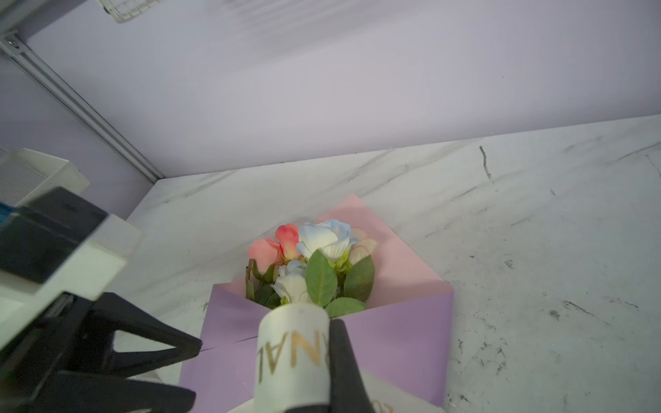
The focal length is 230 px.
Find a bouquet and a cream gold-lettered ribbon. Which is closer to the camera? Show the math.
Bouquet: pixel (313, 265), depth: about 26.3 cm
Cream gold-lettered ribbon: pixel (292, 374), depth: about 6.1 cm
Comparison: 6.1 < 26.3
Closer: cream gold-lettered ribbon
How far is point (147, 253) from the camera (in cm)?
49.7
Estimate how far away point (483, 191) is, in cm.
33.6
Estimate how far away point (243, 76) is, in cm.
43.6
